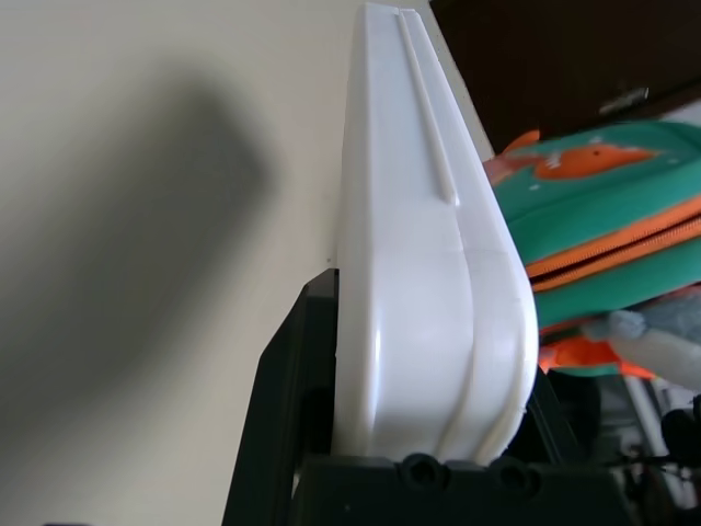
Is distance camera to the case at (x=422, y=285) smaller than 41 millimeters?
nope
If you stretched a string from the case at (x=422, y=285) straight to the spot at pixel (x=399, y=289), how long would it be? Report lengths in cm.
0.4 centimeters
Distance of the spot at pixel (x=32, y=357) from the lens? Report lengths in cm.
15.4 centimeters
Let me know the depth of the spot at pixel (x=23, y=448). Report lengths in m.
0.145 meters
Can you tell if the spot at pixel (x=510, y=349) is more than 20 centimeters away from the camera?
nope
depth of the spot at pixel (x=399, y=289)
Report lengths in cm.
7.4 centimeters
